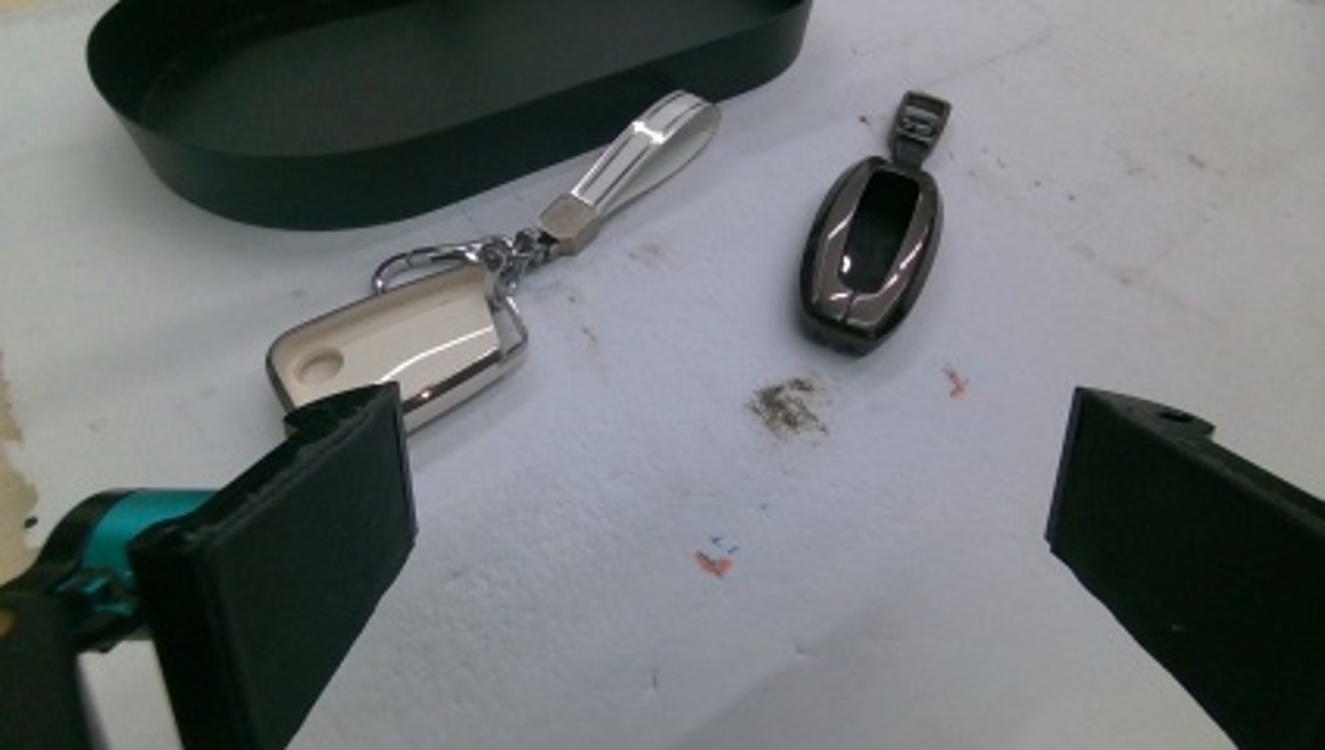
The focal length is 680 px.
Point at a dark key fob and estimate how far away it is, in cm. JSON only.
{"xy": [870, 245], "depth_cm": 21.9}
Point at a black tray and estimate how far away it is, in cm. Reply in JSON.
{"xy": [320, 114], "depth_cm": 26.0}
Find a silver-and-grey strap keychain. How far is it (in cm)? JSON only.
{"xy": [435, 335], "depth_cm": 18.7}
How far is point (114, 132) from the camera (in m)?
0.247
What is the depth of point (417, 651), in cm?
15.2
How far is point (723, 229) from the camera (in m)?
0.242
